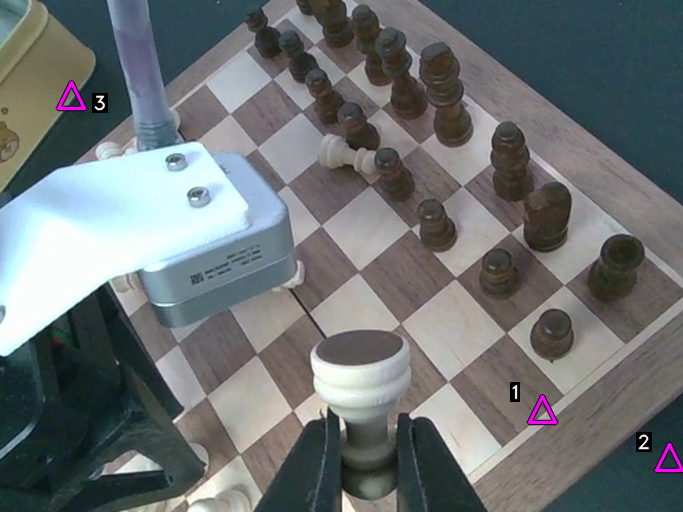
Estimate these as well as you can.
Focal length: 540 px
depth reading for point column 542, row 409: 20 cm
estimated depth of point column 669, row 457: 20 cm
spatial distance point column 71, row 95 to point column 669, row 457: 41 cm
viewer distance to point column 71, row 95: 38 cm
